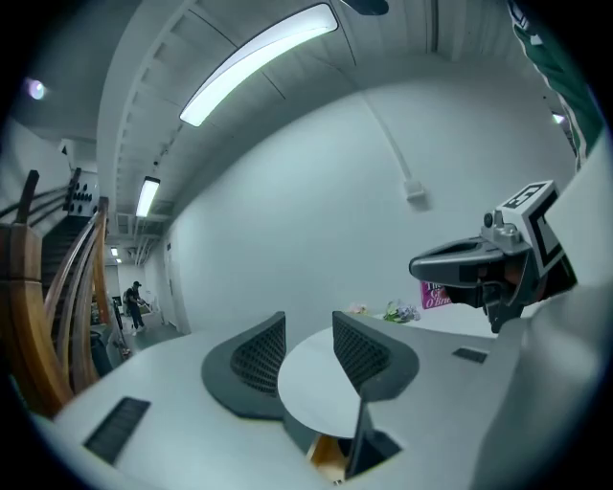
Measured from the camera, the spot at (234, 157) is 49 in away.
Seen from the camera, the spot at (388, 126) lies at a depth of 25 in.
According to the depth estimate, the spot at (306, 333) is 34 in from the camera.
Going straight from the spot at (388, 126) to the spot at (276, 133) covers 33 in.
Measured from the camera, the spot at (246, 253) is 43 in away.
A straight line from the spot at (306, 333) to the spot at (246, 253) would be 29 in long.
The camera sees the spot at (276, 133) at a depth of 39 in.
